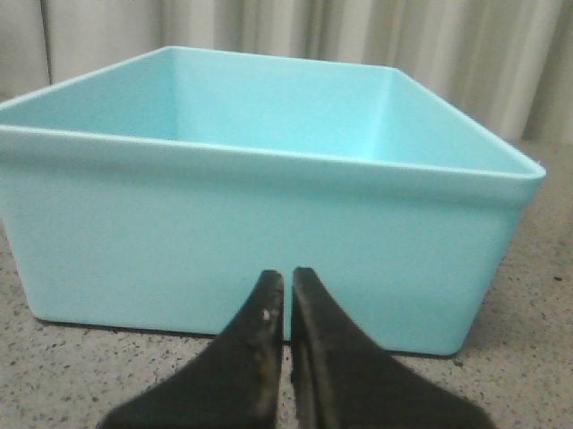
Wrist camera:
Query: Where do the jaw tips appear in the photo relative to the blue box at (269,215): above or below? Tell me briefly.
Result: The jaw tips appear below the blue box at (269,215) in the photo.
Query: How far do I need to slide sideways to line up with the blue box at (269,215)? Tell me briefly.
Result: Around 0.006 metres to the left.
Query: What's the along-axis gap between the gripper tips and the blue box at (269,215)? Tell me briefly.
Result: 0.077 metres or so.
